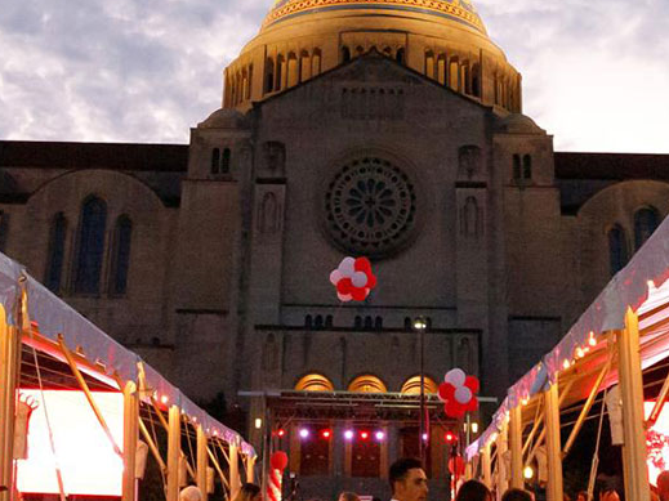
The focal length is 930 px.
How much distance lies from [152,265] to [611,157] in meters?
25.5

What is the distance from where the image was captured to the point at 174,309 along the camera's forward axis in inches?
1553

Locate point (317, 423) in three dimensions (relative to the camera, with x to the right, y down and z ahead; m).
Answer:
(-0.61, 6.47, 34.74)

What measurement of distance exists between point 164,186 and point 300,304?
14082mm

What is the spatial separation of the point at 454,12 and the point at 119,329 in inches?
1101

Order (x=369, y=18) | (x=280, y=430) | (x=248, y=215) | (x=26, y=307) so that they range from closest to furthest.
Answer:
(x=26, y=307), (x=280, y=430), (x=248, y=215), (x=369, y=18)

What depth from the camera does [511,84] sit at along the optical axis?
53944 mm

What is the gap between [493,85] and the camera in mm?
52426

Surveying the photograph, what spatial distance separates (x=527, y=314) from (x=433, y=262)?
4.55 metres

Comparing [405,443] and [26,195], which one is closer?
[405,443]

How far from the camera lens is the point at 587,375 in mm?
11498

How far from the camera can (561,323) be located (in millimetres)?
38896

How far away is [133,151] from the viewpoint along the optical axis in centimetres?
5220

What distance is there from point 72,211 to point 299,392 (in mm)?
16503

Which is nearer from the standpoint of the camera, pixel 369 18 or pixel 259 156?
pixel 259 156

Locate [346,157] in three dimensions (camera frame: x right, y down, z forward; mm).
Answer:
(526, -4042, 40246)

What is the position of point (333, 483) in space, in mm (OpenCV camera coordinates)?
(-28, 8430, 33507)

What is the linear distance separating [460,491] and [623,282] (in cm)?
188

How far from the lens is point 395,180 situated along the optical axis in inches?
1567

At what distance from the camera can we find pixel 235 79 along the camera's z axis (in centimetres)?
5367

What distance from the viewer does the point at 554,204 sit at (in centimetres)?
4032

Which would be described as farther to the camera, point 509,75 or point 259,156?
point 509,75

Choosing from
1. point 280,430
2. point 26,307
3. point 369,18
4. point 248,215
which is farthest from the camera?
point 369,18
